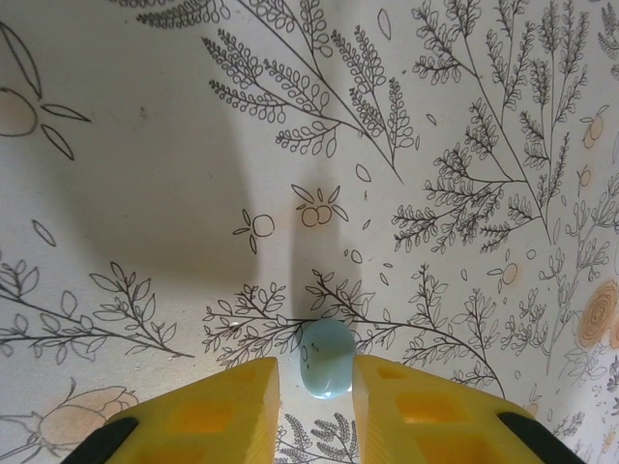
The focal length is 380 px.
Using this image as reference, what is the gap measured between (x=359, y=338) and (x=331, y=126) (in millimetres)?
65

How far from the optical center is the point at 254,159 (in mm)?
86

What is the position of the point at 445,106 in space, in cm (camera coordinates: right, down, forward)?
(3.9, -3.6, 10.9)

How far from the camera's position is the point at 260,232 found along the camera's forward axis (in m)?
0.091

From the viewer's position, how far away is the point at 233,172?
84 millimetres

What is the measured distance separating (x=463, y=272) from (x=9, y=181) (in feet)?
0.424

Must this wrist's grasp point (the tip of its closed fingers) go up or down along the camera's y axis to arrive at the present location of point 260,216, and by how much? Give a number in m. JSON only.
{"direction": "up", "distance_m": 0.039}

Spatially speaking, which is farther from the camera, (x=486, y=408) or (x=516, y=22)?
(x=516, y=22)

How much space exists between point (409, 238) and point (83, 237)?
0.086 meters

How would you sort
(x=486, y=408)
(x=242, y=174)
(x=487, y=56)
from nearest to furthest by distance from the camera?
(x=486, y=408) < (x=242, y=174) < (x=487, y=56)

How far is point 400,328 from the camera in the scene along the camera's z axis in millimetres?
125

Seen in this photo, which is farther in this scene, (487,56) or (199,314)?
(487,56)

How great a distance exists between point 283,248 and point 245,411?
1.60 inches

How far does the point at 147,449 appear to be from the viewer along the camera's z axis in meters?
0.056

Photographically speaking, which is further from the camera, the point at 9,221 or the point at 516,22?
the point at 516,22

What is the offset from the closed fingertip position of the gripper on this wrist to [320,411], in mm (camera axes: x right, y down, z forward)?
(1, 21, 24)

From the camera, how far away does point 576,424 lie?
230 mm

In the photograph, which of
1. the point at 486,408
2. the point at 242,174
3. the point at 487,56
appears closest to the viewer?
the point at 486,408

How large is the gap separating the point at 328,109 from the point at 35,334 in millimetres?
79

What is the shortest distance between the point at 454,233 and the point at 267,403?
0.083 meters

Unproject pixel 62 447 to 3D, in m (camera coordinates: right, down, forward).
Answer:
(-0.055, 0.047, 0.082)

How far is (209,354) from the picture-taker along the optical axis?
0.306 ft

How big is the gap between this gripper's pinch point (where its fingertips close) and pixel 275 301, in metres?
0.021

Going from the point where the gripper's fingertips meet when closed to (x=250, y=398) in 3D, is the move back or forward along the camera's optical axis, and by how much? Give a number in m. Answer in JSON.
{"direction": "back", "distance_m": 0.023}

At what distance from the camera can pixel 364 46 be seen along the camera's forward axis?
0.092m

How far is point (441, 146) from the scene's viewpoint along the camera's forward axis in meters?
0.113

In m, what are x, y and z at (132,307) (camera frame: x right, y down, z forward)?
(-0.039, 0.016, 0.081)
